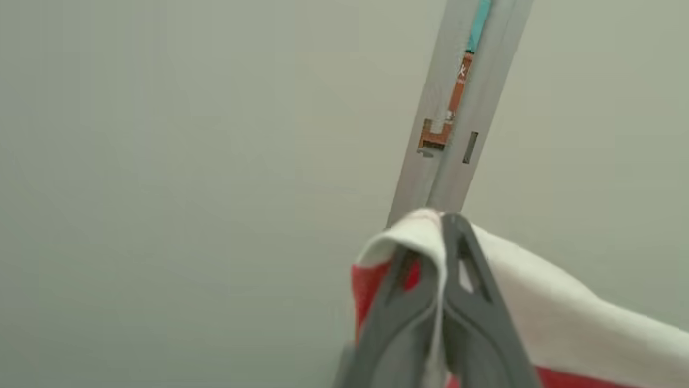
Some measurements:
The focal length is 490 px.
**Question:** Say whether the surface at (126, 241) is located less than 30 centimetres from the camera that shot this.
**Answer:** no

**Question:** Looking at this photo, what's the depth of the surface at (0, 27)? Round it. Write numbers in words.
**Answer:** forty-one centimetres

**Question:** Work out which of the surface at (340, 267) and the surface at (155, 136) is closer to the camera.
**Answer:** the surface at (155, 136)

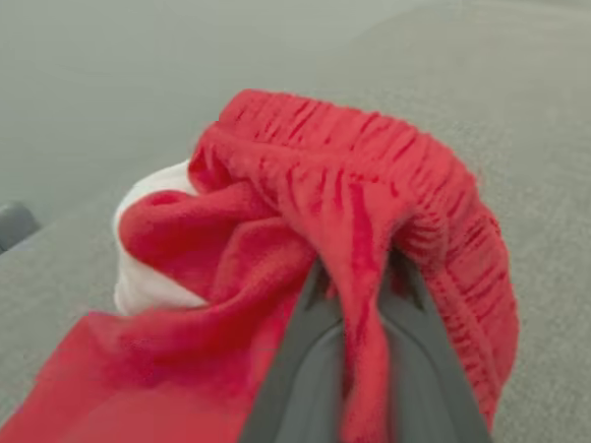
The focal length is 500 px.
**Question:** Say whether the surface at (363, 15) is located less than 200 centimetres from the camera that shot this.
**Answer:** yes

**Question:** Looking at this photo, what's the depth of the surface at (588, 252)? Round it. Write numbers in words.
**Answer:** twenty-three centimetres

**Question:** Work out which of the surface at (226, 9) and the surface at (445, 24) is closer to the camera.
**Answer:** the surface at (445, 24)

